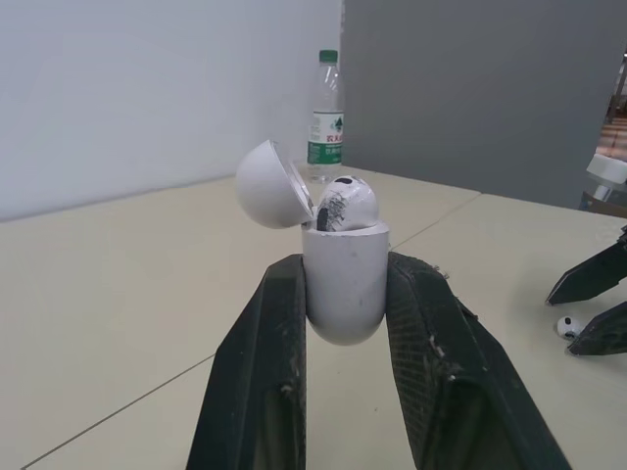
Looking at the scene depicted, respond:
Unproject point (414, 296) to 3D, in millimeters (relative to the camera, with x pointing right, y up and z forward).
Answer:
(19, -11, 72)

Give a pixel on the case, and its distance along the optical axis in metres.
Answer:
(343, 283), 0.081 metres

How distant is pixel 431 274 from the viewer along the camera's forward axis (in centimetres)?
7.8

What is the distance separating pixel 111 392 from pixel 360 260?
8.62 inches

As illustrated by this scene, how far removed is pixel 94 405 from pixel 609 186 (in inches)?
13.20

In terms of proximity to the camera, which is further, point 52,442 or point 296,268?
point 52,442

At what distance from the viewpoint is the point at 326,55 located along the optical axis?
639 millimetres

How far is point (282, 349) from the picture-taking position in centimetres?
6.3

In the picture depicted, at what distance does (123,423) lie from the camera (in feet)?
0.694

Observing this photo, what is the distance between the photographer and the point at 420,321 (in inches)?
2.61

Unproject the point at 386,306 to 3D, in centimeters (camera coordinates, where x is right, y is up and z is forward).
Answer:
(1.7, -1.6, 8.9)

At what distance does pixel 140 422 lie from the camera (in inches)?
8.34

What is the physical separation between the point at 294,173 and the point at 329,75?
62.5cm

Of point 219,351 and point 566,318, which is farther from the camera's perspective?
point 566,318

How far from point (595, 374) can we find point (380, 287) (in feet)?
0.806

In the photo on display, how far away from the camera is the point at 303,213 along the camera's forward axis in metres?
0.082

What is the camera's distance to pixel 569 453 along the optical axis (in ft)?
0.638

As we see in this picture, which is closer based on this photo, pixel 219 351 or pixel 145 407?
pixel 219 351
